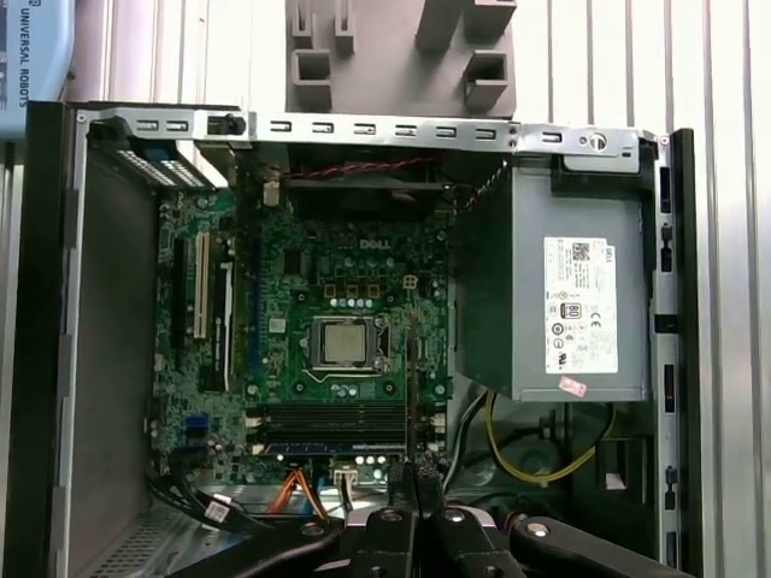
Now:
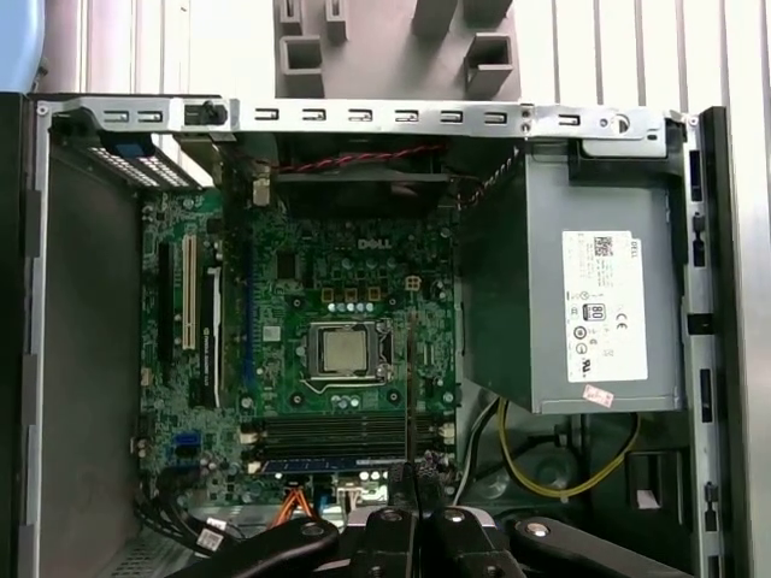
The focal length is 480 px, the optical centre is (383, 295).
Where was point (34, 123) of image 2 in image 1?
[74, 129]
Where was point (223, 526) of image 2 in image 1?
[228, 501]
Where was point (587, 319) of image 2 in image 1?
[564, 317]
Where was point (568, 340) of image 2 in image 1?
[546, 335]
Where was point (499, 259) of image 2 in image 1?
[488, 261]
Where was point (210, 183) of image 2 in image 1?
[224, 184]
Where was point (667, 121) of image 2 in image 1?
[641, 140]
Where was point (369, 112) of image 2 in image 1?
[372, 126]
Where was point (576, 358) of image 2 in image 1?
[553, 352]
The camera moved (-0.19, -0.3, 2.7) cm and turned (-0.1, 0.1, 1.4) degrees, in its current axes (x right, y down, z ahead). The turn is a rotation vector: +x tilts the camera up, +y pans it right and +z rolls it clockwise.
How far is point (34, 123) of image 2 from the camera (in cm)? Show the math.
Same point in image 1: (74, 129)
Lens distortion: small
Corrected for the turn = (74, 129) rotated by (0.1, -0.1, -1.4) degrees = (69, 135)
Parallax in x = 69 - 34 = 35 px
Pixels from centre = 69 - 383 = -314 px
Depth = (focal length * move right - pixels from centre * move ahead) / parallax = (480 * (-0.19) - (-314) * 2.7) / 35 = (-91.2 - (-847.8)) / 35 = 756.6 / 35 = 21.6 cm
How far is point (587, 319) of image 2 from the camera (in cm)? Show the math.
Same point in image 1: (564, 317)
Lens distortion: small
Corrected for the turn = (564, 317) rotated by (0.1, -0.1, -1.4) degrees = (564, 312)
Parallax in x = 564 - 587 = -23 px
Pixels from centre = 564 - 383 = 181 px
Depth = (focal length * move right - pixels from centre * move ahead) / parallax = (480 * (-0.19) - 181 * 2.7) / (-23) = (-91.2 - 488.7) / (-23) = -579.9 / (-23) = 25.2 cm
